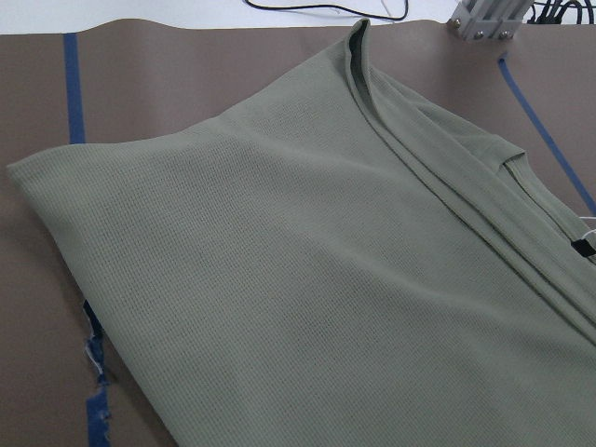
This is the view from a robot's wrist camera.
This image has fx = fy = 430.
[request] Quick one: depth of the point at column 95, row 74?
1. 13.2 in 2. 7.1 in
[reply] 1. 13.2 in
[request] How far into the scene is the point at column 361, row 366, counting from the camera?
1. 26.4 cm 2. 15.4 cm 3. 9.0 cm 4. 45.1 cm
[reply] 1. 26.4 cm
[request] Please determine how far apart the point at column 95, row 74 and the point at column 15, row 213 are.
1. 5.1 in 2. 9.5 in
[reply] 1. 5.1 in
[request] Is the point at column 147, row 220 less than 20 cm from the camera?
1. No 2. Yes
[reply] 1. No
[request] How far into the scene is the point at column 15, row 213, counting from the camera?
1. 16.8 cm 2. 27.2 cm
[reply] 2. 27.2 cm
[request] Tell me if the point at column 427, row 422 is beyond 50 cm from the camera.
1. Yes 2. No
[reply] 2. No
